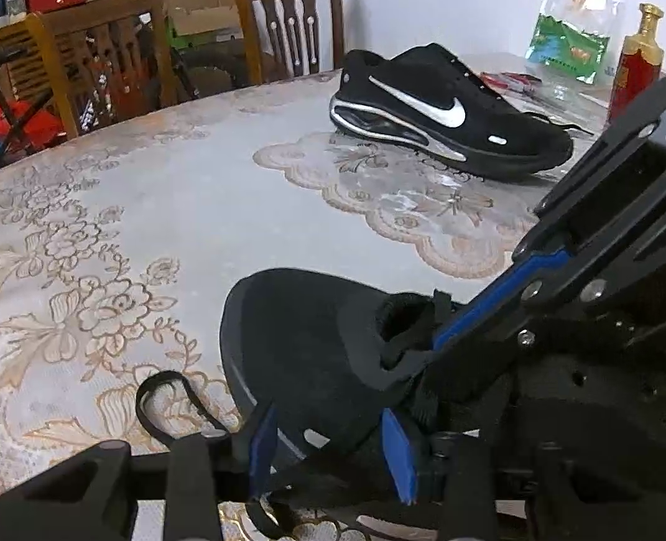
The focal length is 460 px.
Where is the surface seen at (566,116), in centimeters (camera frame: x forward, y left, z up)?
(71.9, -41.1, 27.9)

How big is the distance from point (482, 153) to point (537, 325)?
38.9 cm

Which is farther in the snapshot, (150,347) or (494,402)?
(150,347)

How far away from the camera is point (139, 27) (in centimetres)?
113.7

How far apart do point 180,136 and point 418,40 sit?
3.558 ft

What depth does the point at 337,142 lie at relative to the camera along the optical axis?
53.8 centimetres

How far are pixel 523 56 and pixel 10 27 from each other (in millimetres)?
2044

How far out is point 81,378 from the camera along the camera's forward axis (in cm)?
24.9

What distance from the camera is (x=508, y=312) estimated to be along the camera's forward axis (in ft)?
0.422

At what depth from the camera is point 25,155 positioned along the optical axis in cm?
120.2

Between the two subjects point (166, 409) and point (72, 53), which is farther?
point (72, 53)

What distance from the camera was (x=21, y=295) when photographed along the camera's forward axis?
1.011ft

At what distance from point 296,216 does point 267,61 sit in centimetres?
113.4

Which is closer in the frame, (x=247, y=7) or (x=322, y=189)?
(x=322, y=189)

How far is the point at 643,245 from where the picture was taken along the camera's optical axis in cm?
9.2

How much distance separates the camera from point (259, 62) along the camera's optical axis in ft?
4.118

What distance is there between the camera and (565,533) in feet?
0.190

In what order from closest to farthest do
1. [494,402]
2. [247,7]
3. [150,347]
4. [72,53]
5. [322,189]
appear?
1. [494,402]
2. [150,347]
3. [322,189]
4. [72,53]
5. [247,7]

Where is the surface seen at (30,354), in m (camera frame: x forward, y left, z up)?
(0.261, 0.204, -0.053)

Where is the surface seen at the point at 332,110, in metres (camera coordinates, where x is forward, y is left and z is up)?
(0.558, 0.001, 0.200)

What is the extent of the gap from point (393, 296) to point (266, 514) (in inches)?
4.40

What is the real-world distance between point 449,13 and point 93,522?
148.1cm

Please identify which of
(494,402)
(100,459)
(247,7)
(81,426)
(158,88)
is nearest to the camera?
(100,459)
